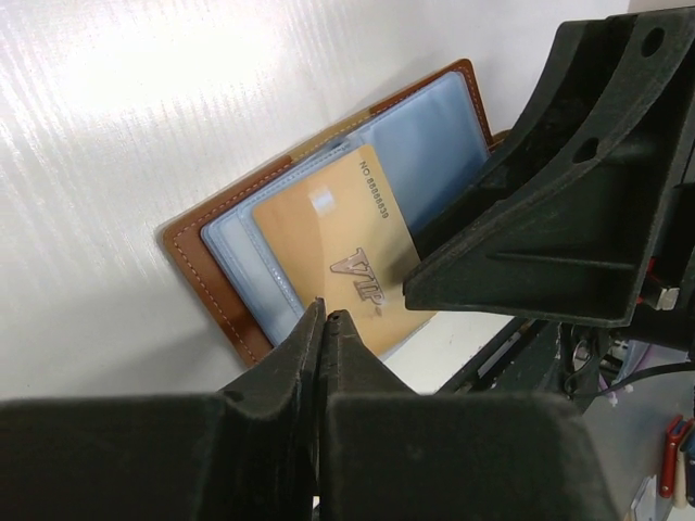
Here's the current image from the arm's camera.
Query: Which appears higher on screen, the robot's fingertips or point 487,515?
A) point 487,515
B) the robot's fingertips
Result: B
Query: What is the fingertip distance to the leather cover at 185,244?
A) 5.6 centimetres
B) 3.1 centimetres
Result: A
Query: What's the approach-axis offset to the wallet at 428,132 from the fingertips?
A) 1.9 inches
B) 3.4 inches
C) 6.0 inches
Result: B
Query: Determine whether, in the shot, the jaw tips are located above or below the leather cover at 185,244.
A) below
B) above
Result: A
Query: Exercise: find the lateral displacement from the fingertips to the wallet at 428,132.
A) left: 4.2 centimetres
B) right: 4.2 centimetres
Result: B
